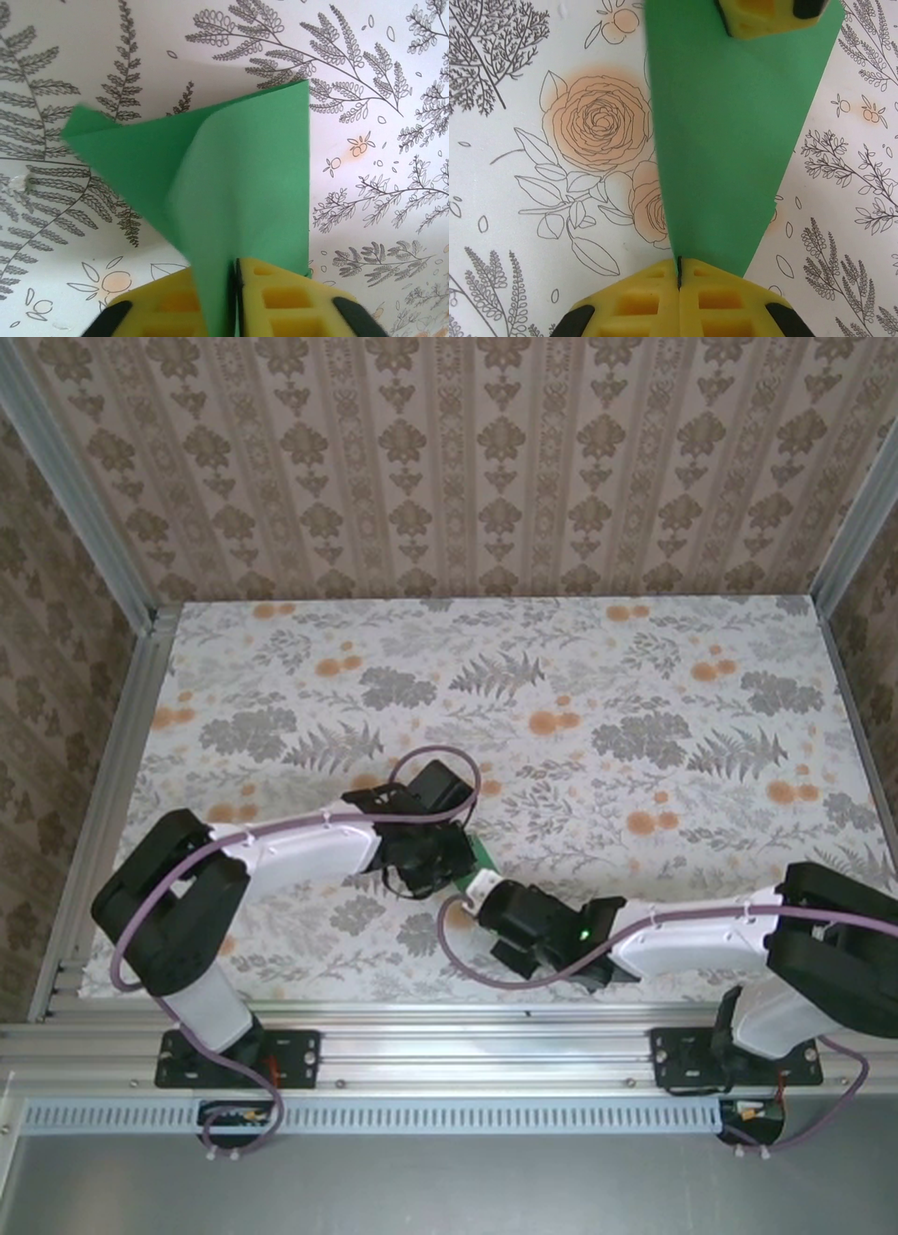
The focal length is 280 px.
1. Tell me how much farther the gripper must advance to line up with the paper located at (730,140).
3.6 centimetres
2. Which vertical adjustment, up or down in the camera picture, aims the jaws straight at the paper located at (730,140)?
Up
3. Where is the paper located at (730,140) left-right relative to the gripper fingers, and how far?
2.1 centimetres right
